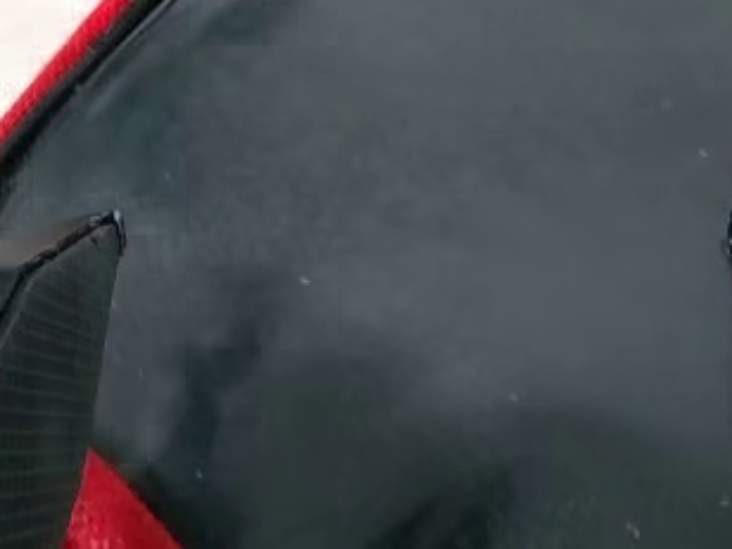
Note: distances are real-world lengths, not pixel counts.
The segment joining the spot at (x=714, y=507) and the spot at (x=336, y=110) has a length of 7 centimeters.
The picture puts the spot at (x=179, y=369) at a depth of 12 centimeters.
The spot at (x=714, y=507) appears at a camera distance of 10 centimeters.
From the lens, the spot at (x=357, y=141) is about 12 centimeters away.
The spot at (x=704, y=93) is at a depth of 12 centimeters.
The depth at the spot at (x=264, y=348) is 12 centimeters.
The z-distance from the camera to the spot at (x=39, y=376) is 8 centimeters.
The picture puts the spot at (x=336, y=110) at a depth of 13 centimeters.
